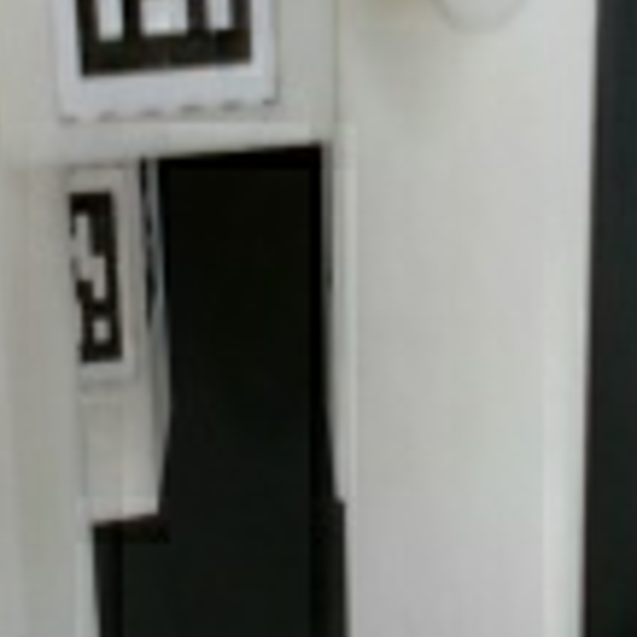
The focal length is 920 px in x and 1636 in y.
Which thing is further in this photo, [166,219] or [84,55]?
[166,219]

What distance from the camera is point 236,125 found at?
11.1cm

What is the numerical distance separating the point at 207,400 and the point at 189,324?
1.1 cm

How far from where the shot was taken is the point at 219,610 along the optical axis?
0.761 ft

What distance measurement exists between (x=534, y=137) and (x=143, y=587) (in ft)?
0.485

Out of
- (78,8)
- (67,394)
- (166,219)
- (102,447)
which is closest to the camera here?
(78,8)

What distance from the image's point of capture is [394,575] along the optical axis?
123 millimetres

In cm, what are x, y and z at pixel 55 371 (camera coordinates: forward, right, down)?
(13.5, -3.8, 0.4)

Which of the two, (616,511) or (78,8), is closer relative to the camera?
(78,8)

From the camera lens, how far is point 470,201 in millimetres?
111

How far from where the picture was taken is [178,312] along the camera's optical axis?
21.8 centimetres

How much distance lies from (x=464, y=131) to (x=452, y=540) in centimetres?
3.1

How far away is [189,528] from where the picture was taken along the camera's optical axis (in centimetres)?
22.8

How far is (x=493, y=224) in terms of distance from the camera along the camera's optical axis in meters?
0.112

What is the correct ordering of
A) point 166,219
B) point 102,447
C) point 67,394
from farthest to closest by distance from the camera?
point 166,219 > point 102,447 > point 67,394

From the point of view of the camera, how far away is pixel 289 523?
228 mm

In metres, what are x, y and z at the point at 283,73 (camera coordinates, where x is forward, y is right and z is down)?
(0.110, -0.004, -0.016)

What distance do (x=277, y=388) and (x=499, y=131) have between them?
11.8 cm

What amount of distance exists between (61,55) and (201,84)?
0.016 meters

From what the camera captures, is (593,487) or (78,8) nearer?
(78,8)

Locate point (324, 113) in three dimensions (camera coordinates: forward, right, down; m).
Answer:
(0.111, 0.001, -0.014)

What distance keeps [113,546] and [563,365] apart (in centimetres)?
14.2

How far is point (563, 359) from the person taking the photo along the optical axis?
0.115 metres
